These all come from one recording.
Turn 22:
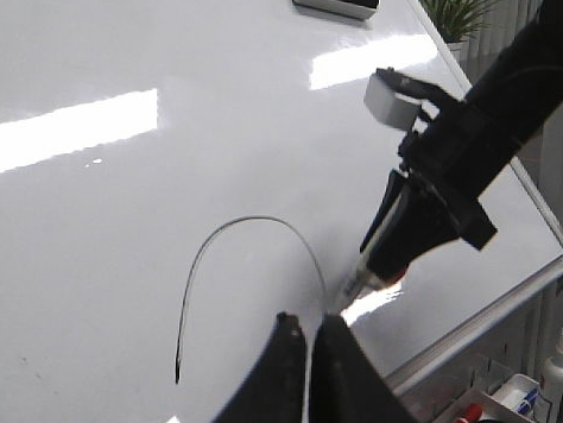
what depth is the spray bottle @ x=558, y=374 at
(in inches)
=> 26.5 inches
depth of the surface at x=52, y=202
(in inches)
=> 16.2 inches
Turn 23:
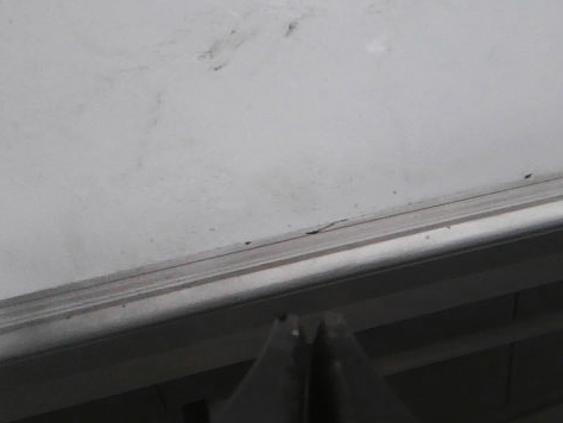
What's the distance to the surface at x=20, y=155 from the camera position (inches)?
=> 8.4 inches
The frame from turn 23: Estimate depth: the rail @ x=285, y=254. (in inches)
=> 8.3 inches
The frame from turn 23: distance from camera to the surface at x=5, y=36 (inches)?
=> 8.5 inches
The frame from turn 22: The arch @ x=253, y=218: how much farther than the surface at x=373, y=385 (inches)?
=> 15.8 inches
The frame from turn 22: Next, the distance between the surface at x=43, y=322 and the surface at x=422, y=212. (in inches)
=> 10.5 inches
